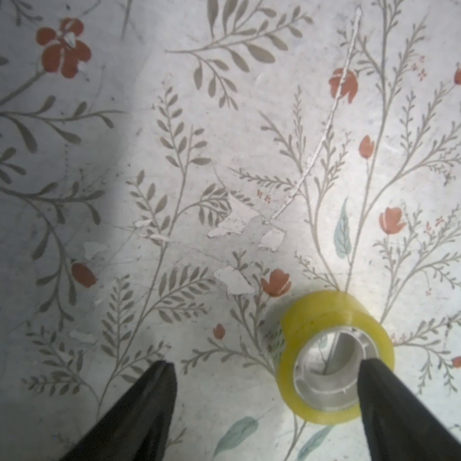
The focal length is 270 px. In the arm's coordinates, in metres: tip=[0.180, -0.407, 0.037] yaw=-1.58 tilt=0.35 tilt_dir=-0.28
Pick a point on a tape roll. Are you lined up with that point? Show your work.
Tape roll: pixel (326, 320)
Going straight down, the gripper lands at: (258, 333)
Error right in the image ≈ 0.025 m
Error up in the image ≈ 0.013 m
Image right, in the arm's axes = (cos(yaw), sin(yaw)) = (cos(-1.58), sin(-1.58)) = (-0.009, -1.000)
Image up, in the arm's axes = (-sin(yaw), cos(yaw)) = (1.000, -0.009)
Move = error right × image right + error up × image up = 0.025 × (-0.009, -1.000) + 0.013 × (1.000, -0.009) = (0.013, -0.025) m
New position = tip + move = (0.180, -0.407) + (0.013, -0.025) = (0.193, -0.432) m
Distance to move = √(0.013² + (-0.025)²) = 0.028 m
Lined up (within 0.02 m)? 0.028 ≥ 0.02, so no
